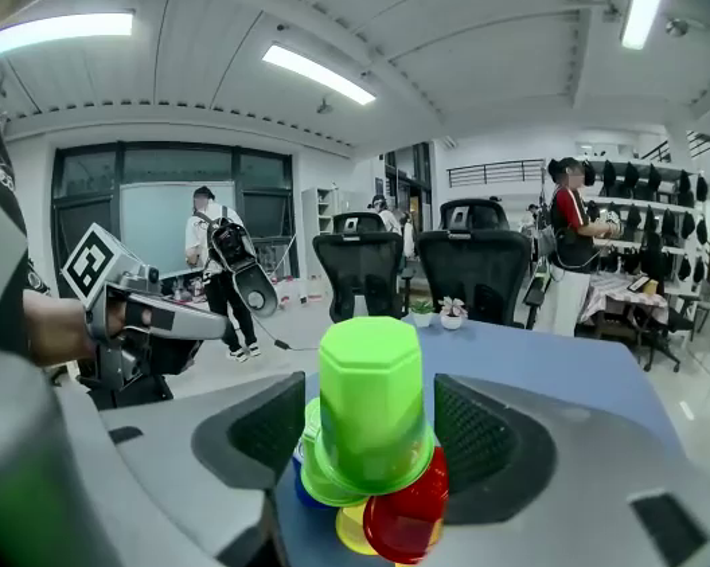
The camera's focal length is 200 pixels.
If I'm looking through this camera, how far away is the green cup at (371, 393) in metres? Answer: 0.08 m, roughly.
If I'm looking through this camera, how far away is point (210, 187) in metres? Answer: 2.44 m, roughly.
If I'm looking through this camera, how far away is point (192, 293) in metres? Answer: 2.40 m, roughly.
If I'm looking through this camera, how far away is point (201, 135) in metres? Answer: 2.01 m, roughly.
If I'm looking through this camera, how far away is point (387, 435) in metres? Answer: 0.08 m, roughly.
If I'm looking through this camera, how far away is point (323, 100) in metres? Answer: 1.82 m, roughly.
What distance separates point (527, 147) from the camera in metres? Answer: Close to 3.75 m.
